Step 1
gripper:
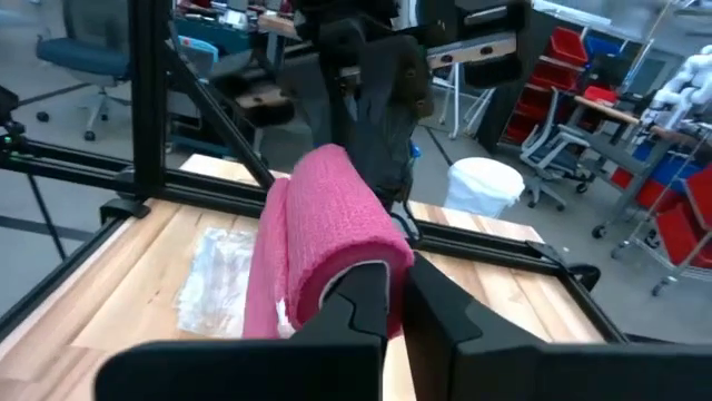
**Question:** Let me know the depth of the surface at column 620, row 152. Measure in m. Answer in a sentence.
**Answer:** The distance between the lens and the surface at column 620, row 152 is 2.97 m.

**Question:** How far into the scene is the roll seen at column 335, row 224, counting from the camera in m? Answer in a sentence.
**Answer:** From the viewpoint of this photo, the roll seen at column 335, row 224 is 0.10 m away.

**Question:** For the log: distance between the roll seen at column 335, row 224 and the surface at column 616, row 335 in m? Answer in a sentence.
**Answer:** Taking depth into account, the roll seen at column 335, row 224 and the surface at column 616, row 335 are 0.61 m apart.

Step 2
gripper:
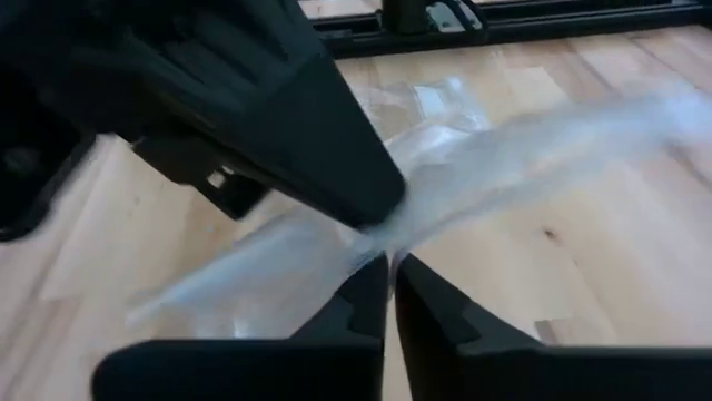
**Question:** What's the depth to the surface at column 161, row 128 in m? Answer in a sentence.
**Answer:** The surface at column 161, row 128 lies at roughly 0.10 m from the camera.

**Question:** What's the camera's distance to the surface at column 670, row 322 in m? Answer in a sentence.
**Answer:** In camera coordinates, the surface at column 670, row 322 has a depth of 0.21 m.

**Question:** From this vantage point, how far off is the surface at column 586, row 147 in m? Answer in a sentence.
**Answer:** The estimated depth of the surface at column 586, row 147 from the camera is 0.30 m.

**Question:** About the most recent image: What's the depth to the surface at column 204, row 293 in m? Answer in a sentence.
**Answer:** The camera sees the surface at column 204, row 293 at a depth of 0.23 m.

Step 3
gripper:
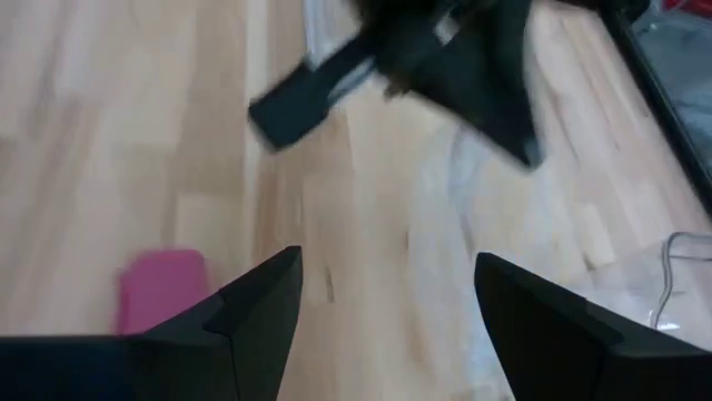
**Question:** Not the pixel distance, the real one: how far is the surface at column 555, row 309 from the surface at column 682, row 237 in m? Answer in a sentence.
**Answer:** The surface at column 682, row 237 lies at a distance from the surface at column 555, row 309 of about 0.47 m.

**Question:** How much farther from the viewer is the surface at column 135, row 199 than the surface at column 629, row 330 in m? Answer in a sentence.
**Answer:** Along the depth axis, the surface at column 135, row 199 lies beyond the surface at column 629, row 330 by 0.18 m.

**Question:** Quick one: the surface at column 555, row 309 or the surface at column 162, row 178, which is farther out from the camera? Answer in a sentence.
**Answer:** Of the surface at column 162, row 178 and the surface at column 555, row 309, the more distant from the viewpoint is the surface at column 162, row 178.

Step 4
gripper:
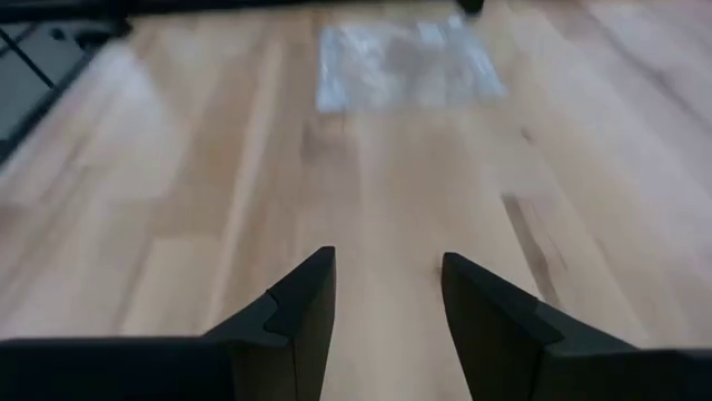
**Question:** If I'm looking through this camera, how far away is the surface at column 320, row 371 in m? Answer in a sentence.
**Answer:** Along the camera's viewing axis, the surface at column 320, row 371 is 0.08 m out.

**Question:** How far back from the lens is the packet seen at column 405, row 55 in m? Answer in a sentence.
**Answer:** Relative to the camera, the packet seen at column 405, row 55 sits at a depth of 0.35 m.

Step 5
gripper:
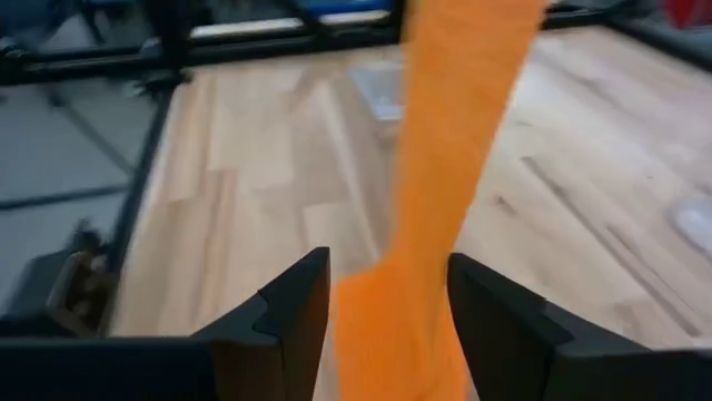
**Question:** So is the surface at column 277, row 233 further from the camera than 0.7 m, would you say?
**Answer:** no

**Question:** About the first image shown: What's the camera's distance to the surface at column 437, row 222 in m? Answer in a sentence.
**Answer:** Measured from the camera, the surface at column 437, row 222 is 0.71 m away.

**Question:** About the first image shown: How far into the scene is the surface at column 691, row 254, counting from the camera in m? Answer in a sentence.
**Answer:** The depth of the surface at column 691, row 254 is 2.31 m.

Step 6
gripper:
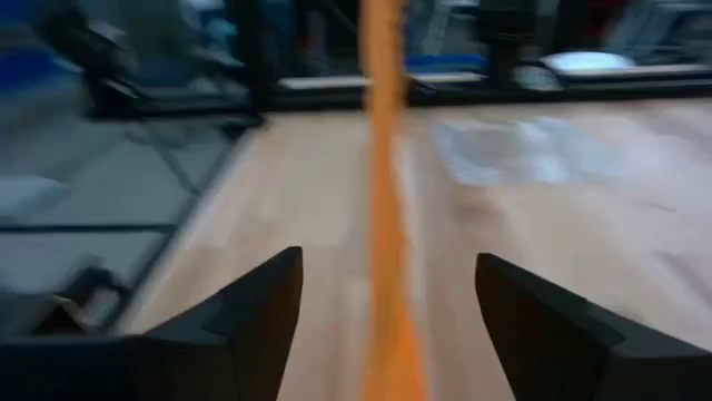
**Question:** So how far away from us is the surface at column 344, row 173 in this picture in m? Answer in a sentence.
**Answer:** The camera's distance to the surface at column 344, row 173 comes out to 0.37 m.

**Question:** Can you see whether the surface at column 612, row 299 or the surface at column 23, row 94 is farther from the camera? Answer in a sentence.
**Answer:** Between the surface at column 23, row 94 and the surface at column 612, row 299, the one that lies farther from the camera is the surface at column 23, row 94.

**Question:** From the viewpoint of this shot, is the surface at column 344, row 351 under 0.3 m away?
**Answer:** yes

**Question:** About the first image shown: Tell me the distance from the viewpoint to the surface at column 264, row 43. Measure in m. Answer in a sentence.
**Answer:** The range from the camera to the surface at column 264, row 43 is 2.12 m.

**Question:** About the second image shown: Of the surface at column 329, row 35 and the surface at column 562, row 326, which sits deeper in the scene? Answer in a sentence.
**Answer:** Between the surface at column 329, row 35 and the surface at column 562, row 326, the object deeper in the scene is the surface at column 329, row 35.

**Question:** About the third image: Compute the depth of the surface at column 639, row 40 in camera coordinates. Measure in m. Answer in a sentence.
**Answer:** The distance from the camera to the surface at column 639, row 40 is 0.54 m.

